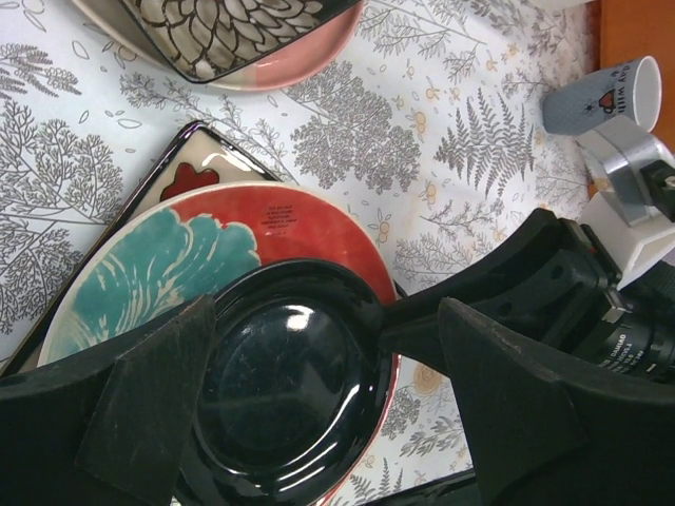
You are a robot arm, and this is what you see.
Operator: Give me the range from the camera to the spot at (457, 60). (Unit: centimeters) Tell me briefly.
Robot: It's 35.6 cm away.
Operator: Give me the range from the camera to the spot at (644, 315). (Unit: centimeters) Tell me briefly.
Robot: It's 21.7 cm away.
Operator: Give me the range from the camera to the spot at (443, 420). (Unit: centimeters) Tell me briefly.
Robot: It's 39.5 cm away.
Operator: Give me the range from the camera to the spot at (420, 460). (Unit: centimeters) Tell me briefly.
Robot: It's 38.2 cm away.
Operator: Give me the range from the camera to the spot at (572, 67). (Unit: centimeters) Tell me briefly.
Robot: It's 46.6 cm away.
Operator: Give me the range from the camera to the spot at (615, 343). (Unit: centimeters) Tell me briefly.
Robot: It's 21.4 cm away.
Operator: What distance is the spot at (569, 30) from the camera at? (Unit: centimeters) Tell me briefly.
Robot: Roughly 45.4 cm from the viewpoint.
